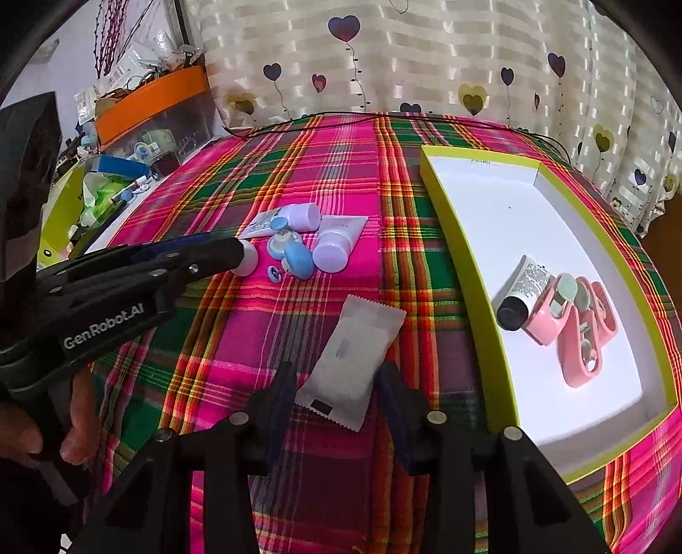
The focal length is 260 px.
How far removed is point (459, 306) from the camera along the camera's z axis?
0.478 feet

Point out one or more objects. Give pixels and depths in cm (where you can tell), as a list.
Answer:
- yellow-rimmed white tray (465,252): 13.5 cm
- black-capped tube (522,294): 12.1 cm
- white sachet (354,354): 13.1 cm
- orange-lidded clear bin (158,111)

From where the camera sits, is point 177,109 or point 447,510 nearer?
point 447,510

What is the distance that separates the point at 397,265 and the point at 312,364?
0.09m

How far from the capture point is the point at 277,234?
179mm

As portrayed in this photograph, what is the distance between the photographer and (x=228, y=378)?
0.452ft

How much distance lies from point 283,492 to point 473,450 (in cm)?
8.8

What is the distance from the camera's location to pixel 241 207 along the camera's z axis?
0.25 meters

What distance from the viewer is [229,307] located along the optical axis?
169mm

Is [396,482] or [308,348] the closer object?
[396,482]

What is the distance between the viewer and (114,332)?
2.51 inches

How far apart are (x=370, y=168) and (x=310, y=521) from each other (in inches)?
12.09

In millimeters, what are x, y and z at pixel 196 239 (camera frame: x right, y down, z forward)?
(-93, -39, 150)

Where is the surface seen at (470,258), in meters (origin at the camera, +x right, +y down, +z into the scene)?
(0.071, -0.022, 0.126)

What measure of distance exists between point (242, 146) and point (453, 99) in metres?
0.45

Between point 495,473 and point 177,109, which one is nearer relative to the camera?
point 495,473

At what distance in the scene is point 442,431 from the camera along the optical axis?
0.07 m

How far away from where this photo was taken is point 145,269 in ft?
0.29
